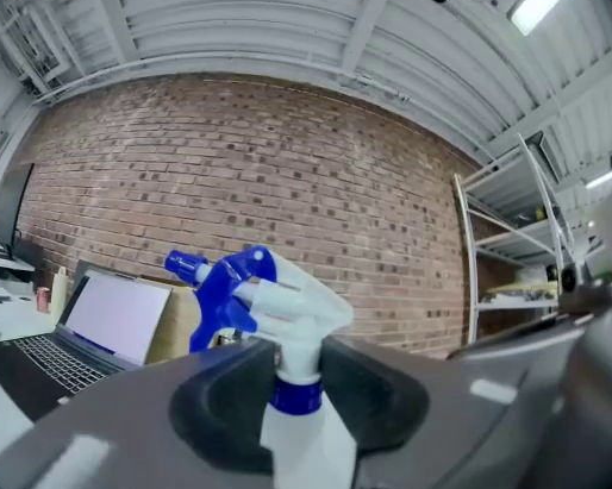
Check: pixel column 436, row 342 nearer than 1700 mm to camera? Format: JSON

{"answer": true}

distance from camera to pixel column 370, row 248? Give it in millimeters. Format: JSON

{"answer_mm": 856}

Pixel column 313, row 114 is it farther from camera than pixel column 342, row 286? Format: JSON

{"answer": true}

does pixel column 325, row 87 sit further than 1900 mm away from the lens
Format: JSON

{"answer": false}

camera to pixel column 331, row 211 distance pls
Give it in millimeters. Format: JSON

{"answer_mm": 845}

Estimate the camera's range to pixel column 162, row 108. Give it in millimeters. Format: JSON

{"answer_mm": 734}

